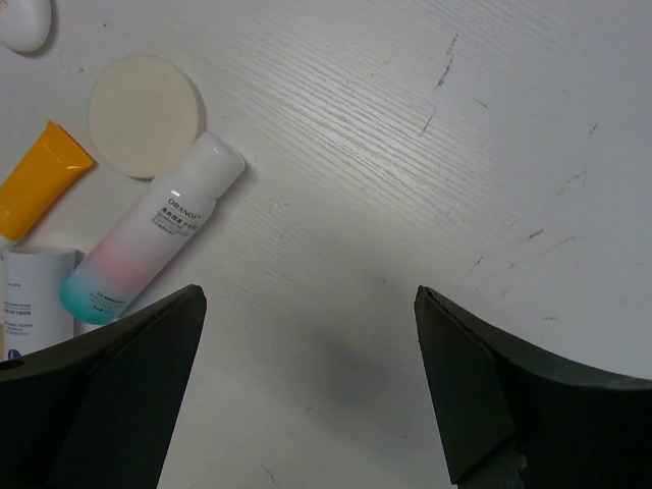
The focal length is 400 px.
### Sharing only one half of the picture, right or left, which half would mostly leave out the pink tube at pixel [153, 245]?
right

### Starting from the middle of the photo, should the arm slide left or right to avoid the pink tube at pixel [153, 245]?
right

